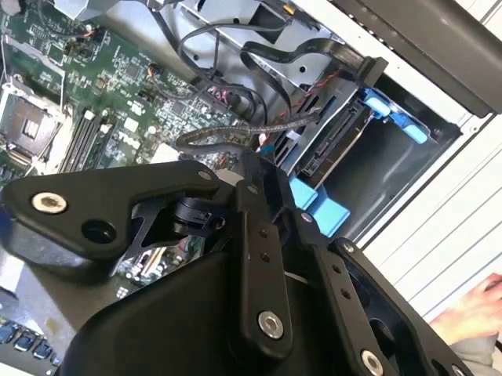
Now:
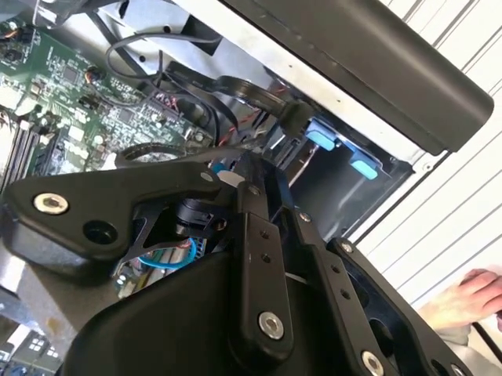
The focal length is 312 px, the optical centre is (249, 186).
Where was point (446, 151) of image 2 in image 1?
[491, 114]
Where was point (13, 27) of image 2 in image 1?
[89, 29]
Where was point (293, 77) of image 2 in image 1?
[361, 47]
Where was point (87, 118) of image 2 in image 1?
[142, 111]
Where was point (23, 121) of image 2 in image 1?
[87, 111]
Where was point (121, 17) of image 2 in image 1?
[199, 10]
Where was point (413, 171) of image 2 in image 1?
[461, 133]
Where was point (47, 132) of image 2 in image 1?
[106, 123]
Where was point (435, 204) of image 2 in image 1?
[463, 198]
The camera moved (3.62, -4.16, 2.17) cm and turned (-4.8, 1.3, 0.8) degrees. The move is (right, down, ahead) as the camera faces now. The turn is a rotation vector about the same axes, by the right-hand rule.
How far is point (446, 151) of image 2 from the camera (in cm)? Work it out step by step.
In image 1: (491, 114)
Lens distortion: small
With the camera's turn undone = (491, 114) rotated by (4.8, -1.3, -0.8) degrees = (484, 84)
Disparity in y = 84 - 151 = -67 px
Pixels from centre = 84 - 186 = -102 px
Depth = (focal length · move down - pixels from centre · move ahead) / disparity = (312 · (-4.16) - (-102) · 2.17) / (-67) = (-1297.92 - (-221.34)) / (-67) = -1076.58 / (-67) = 16.1 cm
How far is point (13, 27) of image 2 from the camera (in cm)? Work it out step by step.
In image 1: (89, 29)
Lens distortion: small
With the camera's turn undone = (89, 29) rotated by (4.8, -1.3, -0.8) degrees = (69, -5)
Disparity in x = 69 - 13 = 56 px
Pixels from centre = 69 - 249 = -180 px
Depth = (focal length · move right - pixels from centre · move ahead) / disparity = (312 · 3.62 - (-180) · 2.17) / 56 = (1129.44 - (-390.6)) / 56 = 1520.04 / 56 = 27.1 cm
